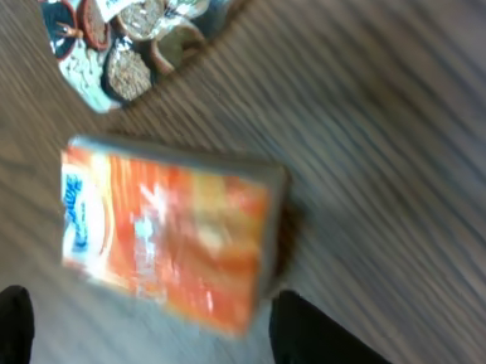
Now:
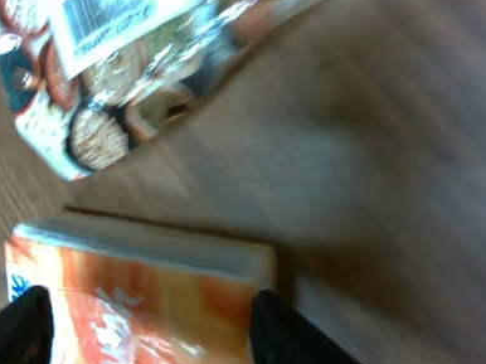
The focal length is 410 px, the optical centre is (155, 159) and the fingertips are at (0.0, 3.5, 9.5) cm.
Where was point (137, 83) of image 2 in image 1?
[159, 23]
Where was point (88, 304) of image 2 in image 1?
[131, 199]
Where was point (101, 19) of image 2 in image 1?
out of view
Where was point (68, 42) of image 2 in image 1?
out of view
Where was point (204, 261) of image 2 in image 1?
[228, 167]
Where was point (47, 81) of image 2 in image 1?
[83, 30]
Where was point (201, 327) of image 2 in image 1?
[225, 216]
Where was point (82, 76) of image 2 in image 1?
[113, 21]
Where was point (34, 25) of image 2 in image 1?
out of view
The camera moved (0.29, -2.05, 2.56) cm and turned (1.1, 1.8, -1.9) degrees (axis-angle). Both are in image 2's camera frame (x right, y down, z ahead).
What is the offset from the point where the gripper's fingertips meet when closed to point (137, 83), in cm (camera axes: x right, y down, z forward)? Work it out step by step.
Match in image 1: (159, 23)
Lens distortion: small
With the camera's turn undone = (159, 23) rotated by (-1.1, -1.8, 1.9) degrees = (150, 32)
Shift in y = 32 - 83 = -51 px
Pixels from centre = 32 - 159 = -127 px
Depth = (focal length * move down - pixels from centre * move ahead) / shift = (410 * (-2.05) - (-127) * 2.56) / (-51) = (-840.5 - (-325.12)) / (-51) = -515.38 / (-51) = 10.1 cm
Right of the camera = (x - centre x) * depth / focal length = (137 - 155) * 10.1 / 410 = -0.4 cm
Down from the camera = (y - centre y) * depth / focal length = (83 - 159) * 10.1 / 410 = -1.9 cm
Offset = (right, down, depth) - fingertips = (-0.4, -1.9, 10.1) - (0.0, 3.5, 9.5) = (-0.4, -5.4, 0.6) cm
Between the fingers? no
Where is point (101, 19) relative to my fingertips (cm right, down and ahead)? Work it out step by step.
Match in image 1: out of view, so can't triangulate
Depth ≈ 9.5 cm
Right of the camera = (x - centre x) * depth / focal length = (101 - 155) * 9.5 / 410 = -1.3 cm
Down from the camera = (y - centre y) * depth / focal length = (19 - 159) * 9.5 / 410 = -3.2 cm
Offset = (right, down, depth) - fingertips = (-1.3, -3.2, 9.5) - (0.0, 3.5, 9.5) = (-1.3, -6.7, 0.0) cm
Between the fingers? no
